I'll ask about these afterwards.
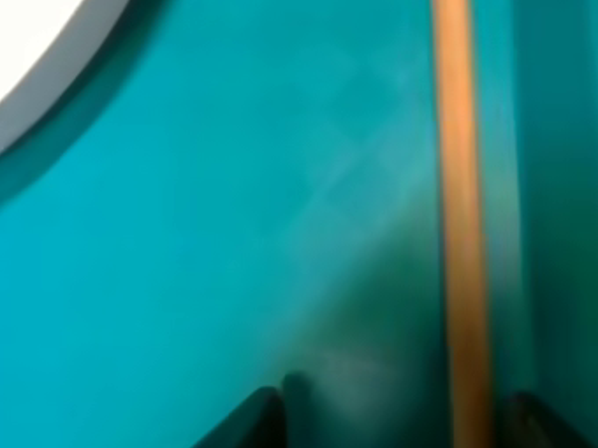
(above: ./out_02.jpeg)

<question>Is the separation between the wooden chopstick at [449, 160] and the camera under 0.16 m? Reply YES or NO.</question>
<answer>YES.</answer>
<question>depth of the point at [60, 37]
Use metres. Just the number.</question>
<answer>0.111</answer>
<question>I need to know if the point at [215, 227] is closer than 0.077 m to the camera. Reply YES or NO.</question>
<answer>NO.</answer>
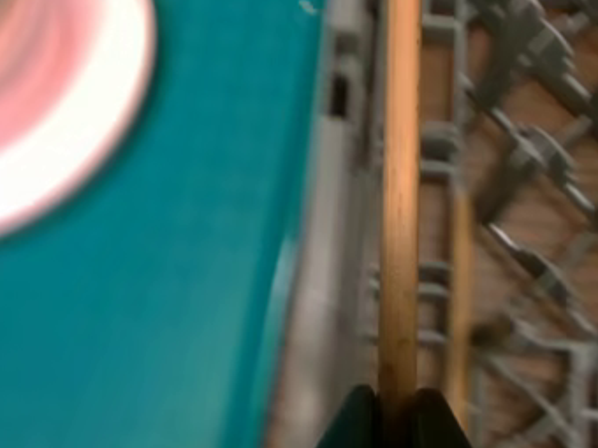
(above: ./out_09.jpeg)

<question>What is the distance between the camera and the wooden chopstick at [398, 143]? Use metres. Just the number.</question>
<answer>0.103</answer>
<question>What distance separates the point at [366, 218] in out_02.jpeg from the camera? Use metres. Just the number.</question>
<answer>0.107</answer>
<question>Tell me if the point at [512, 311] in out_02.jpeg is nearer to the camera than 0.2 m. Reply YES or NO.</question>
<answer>YES.</answer>
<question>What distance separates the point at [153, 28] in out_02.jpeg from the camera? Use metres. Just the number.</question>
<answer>0.127</answer>
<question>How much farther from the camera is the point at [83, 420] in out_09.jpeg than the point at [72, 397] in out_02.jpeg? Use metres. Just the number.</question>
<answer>0.132</answer>
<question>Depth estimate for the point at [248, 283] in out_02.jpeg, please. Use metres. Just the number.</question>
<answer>0.111</answer>
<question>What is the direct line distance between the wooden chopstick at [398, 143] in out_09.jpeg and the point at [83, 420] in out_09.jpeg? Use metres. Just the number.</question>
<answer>0.204</answer>
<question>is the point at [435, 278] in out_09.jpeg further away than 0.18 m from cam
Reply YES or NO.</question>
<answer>YES.</answer>
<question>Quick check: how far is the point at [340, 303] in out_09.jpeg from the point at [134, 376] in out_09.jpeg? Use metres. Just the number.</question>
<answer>0.137</answer>
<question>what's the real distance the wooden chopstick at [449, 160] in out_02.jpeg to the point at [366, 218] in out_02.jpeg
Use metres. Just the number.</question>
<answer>0.019</answer>
